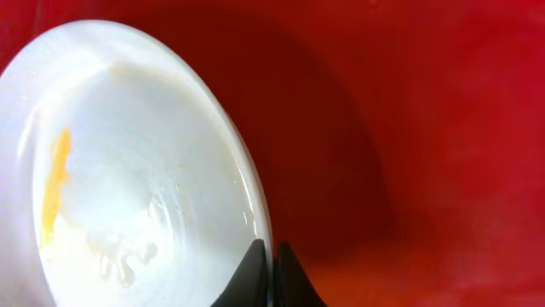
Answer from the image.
1. In this image, is the tray located at (426, 128) less than 100 millimeters from the tips of the fingers?
Yes.
2. The plate located at (128, 170) - right of the hand or not?
No.
3. If the gripper moves 80 millimeters in the direction it points, is it still short of the plate located at (128, 170), or not?
No.
4. Vertical offset of the plate located at (128, 170) w.r.t. gripper axis, gripper frame. Measure in millimetres. Positive means down.
-12
